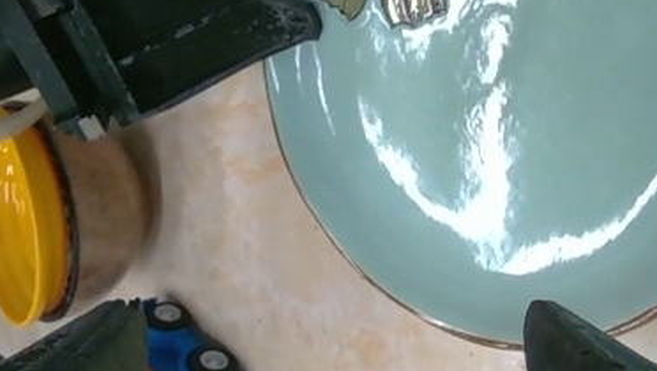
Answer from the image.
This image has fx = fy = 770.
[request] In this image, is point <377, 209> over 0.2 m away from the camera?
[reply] Yes
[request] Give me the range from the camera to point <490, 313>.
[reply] 0.279 m
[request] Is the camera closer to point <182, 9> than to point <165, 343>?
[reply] Yes
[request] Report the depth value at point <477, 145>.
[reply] 0.278 m
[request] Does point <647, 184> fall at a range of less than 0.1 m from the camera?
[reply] No
